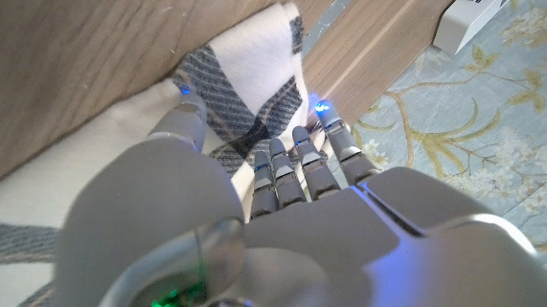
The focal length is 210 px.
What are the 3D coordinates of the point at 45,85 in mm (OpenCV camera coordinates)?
(-120, -33, 112)

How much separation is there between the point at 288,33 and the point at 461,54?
39.4 centimetres

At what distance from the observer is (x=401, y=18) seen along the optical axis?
0.935 feet

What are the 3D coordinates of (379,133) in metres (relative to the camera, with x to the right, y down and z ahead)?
(0.206, -0.036, 0.415)

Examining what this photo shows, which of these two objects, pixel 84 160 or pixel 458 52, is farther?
pixel 458 52

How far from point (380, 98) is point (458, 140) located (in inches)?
5.60

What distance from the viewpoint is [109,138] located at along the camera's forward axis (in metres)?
0.139

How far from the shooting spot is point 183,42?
5.52 inches

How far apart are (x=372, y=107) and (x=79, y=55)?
0.441 meters

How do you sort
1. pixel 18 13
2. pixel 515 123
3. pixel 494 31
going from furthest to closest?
pixel 494 31
pixel 515 123
pixel 18 13

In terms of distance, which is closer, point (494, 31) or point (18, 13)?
point (18, 13)

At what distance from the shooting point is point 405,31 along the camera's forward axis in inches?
12.36

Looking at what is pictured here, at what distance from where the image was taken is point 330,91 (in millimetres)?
294

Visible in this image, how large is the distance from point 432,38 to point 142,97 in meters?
0.486

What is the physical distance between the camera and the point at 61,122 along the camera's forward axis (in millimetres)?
128

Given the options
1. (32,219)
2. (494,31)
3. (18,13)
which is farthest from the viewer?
(494,31)

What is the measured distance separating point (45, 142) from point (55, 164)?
13 millimetres

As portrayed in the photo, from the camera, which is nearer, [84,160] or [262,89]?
[84,160]

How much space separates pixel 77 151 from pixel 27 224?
0.169 ft

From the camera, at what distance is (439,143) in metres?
0.368

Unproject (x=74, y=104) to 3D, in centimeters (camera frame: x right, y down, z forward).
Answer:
(-11.7, -2.6, 12.6)

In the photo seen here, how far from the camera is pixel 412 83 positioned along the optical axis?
16.06 inches

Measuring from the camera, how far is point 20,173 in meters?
0.127
